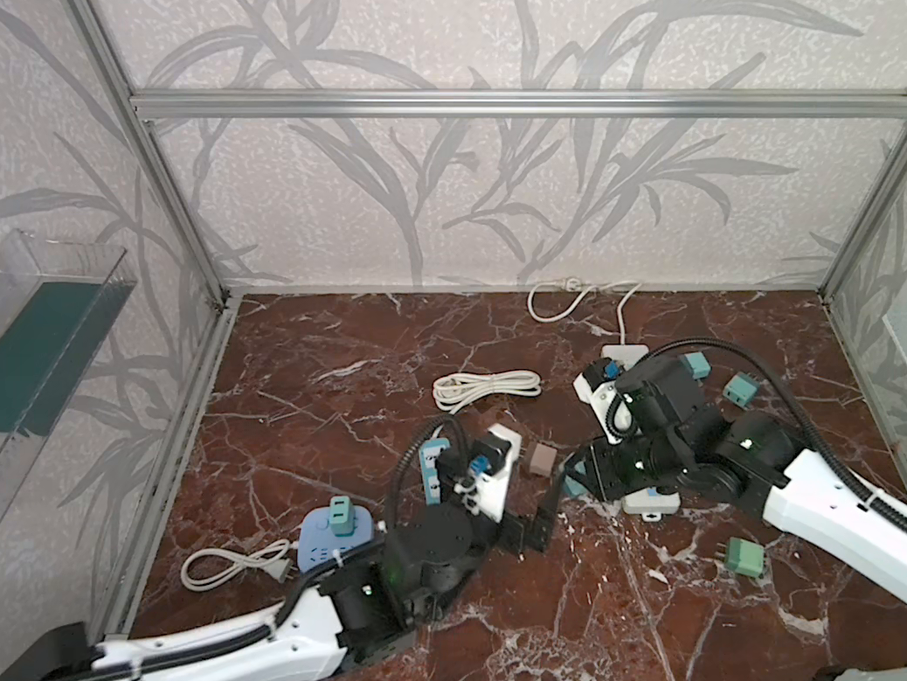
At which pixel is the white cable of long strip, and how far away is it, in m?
(635, 285), 1.256 m
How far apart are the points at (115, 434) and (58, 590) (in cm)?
22.8
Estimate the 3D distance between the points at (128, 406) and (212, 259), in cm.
33.8
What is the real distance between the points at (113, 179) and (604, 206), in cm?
79.2
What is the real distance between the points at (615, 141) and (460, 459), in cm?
62.9
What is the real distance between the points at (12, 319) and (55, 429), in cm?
19.1
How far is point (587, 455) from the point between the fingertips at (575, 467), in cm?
10.6
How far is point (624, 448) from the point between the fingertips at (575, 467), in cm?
11.9
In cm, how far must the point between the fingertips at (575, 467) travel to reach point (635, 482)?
12.1
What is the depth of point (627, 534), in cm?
93.4
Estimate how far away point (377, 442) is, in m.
1.035
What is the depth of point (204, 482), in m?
0.995
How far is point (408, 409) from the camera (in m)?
1.078
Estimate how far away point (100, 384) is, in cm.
94.0
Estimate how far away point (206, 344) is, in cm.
123.1
